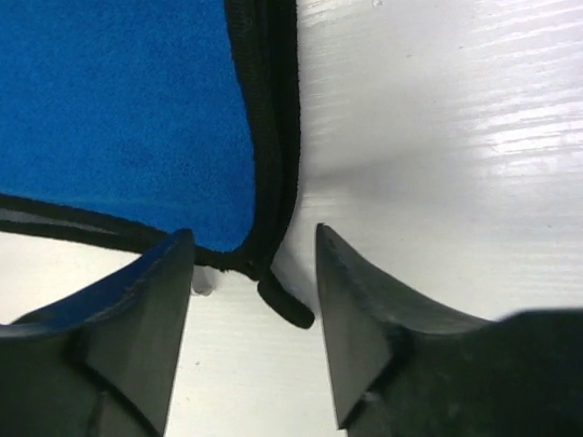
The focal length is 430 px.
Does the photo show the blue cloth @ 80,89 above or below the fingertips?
above

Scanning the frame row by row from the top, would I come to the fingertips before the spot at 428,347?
yes

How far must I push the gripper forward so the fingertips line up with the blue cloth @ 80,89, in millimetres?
68 millimetres

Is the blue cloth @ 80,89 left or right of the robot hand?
left

